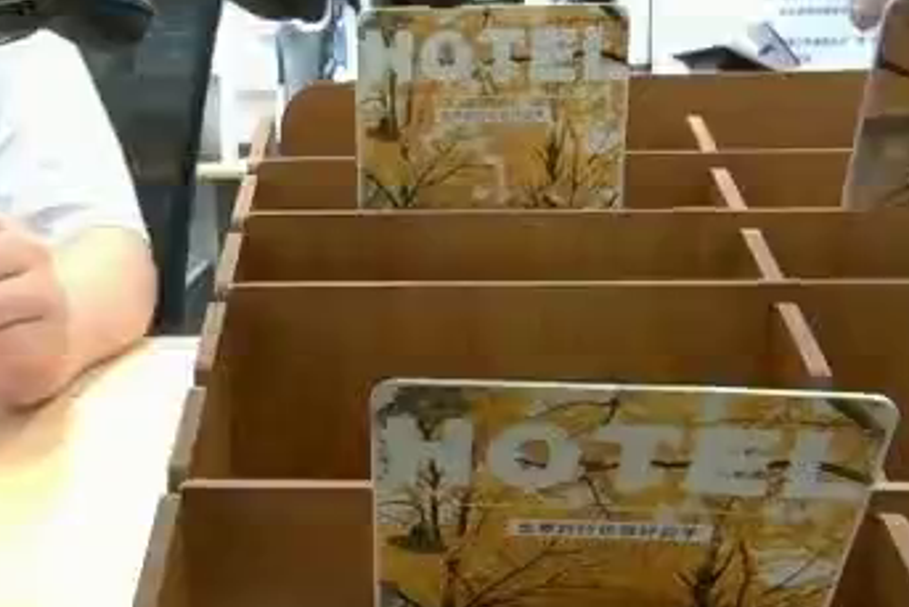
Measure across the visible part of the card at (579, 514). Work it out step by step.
True size ≈ 4.5 cm
Edges: (375, 509), (860, 523)
Apparent size = √((860 - 375)² + (523 - 509)²) = 485 px
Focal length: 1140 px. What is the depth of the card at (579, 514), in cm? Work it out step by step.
Distance = focal length × true size / apparent size = 1140 × 4.5 / 485 = 10.6 cm
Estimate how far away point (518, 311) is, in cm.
16.7
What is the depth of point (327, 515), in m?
0.134
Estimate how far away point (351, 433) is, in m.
0.171
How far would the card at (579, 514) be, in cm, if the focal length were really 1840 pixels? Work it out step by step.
Distance = focal length × true size / apparent size = 1840 × 4.5 / 485 = 17.1 cm
